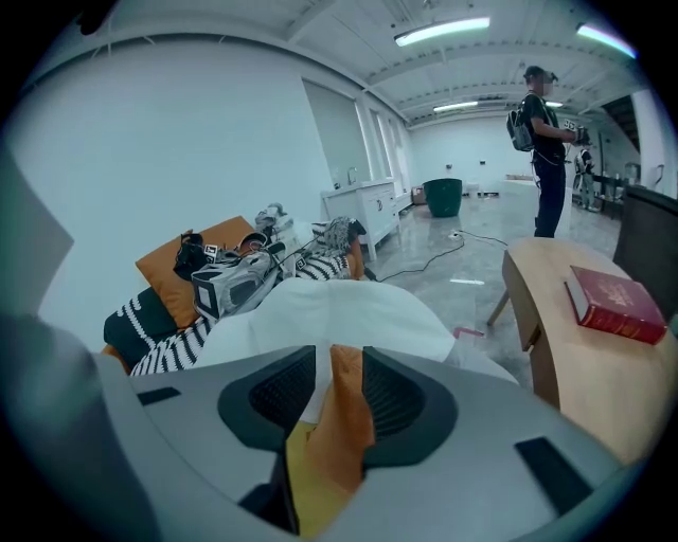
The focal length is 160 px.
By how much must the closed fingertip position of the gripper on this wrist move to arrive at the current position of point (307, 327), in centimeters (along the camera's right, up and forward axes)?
(-6.0, -7.6, 21.6)

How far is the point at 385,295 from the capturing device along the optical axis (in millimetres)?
279

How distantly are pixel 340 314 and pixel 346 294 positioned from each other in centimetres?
4.2

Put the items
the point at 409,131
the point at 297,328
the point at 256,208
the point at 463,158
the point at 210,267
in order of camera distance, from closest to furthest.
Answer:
the point at 297,328, the point at 210,267, the point at 256,208, the point at 463,158, the point at 409,131

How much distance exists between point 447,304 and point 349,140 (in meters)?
2.698

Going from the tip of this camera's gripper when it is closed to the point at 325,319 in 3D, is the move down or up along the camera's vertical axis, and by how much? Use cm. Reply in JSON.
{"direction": "down", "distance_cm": 5.6}

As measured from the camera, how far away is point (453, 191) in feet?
7.115

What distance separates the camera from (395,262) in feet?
5.059

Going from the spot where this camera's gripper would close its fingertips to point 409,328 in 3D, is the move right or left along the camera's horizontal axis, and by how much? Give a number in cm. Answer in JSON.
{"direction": "right", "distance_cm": 12.4}

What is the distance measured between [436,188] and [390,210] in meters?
1.154

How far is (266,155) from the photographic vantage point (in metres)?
1.149

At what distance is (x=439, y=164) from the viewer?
3898mm

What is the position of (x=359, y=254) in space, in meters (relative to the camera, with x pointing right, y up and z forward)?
(0.138, 0.084, 1.065)

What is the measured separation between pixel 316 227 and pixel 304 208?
51.6 cm

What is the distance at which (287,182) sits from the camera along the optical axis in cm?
134.0

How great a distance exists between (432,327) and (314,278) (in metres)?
0.651

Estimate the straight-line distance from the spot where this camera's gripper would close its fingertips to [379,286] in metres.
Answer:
0.206

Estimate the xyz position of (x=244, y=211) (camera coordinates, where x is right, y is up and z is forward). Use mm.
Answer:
(-724, 427, 1078)

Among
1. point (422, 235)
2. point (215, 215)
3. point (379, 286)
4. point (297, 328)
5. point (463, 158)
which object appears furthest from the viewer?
point (463, 158)

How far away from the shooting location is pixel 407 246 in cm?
183.1

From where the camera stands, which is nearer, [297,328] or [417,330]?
[417,330]

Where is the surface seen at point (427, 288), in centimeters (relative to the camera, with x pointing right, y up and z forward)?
(63.8, -15.5, 106.3)

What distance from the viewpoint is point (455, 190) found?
214.7cm

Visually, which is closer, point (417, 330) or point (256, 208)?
point (417, 330)

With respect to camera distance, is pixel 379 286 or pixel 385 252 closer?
pixel 379 286

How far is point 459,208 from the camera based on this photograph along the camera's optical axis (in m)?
2.407

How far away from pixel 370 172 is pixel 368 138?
0.744m
